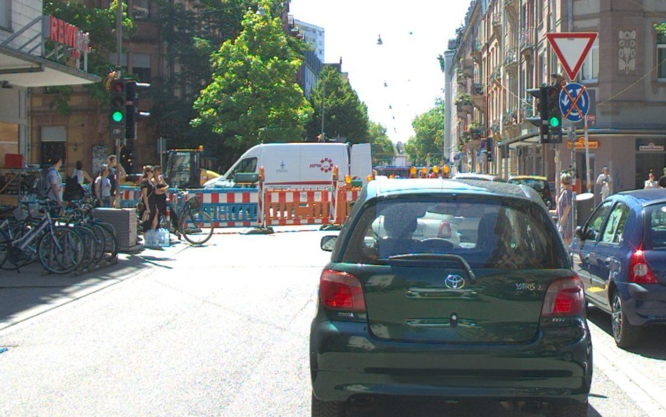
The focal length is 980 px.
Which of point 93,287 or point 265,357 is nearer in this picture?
point 265,357

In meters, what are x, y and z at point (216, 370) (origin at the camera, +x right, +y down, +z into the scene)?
(-0.92, 1.23, 7.94)

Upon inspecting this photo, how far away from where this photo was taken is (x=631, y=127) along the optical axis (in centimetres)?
3910

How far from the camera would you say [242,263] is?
1769 centimetres

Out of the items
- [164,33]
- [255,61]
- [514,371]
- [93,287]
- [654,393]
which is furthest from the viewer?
[164,33]

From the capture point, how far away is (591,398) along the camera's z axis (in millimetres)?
5219

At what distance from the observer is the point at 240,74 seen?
47.6m

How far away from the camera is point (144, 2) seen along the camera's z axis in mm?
53714

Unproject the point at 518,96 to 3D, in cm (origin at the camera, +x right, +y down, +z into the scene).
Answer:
(1084, -620, 5610)

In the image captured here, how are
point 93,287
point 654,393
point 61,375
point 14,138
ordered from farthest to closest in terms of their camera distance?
1. point 14,138
2. point 93,287
3. point 61,375
4. point 654,393

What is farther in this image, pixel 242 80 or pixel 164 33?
pixel 164 33

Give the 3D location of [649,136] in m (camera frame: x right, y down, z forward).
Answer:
(13.03, -2.80, 39.12)

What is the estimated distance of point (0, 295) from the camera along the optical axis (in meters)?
13.2

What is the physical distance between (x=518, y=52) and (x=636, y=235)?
1900 inches

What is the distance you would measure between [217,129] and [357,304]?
41570mm

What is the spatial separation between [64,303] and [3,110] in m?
12.9

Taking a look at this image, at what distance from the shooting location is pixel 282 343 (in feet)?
30.2

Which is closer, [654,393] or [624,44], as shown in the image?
[654,393]

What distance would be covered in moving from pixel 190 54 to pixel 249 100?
5.90 meters

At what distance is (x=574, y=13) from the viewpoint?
40470 millimetres

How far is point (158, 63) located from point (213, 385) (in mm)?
47172

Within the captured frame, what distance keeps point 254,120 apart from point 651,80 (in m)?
18.2

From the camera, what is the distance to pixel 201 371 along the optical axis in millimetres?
7955
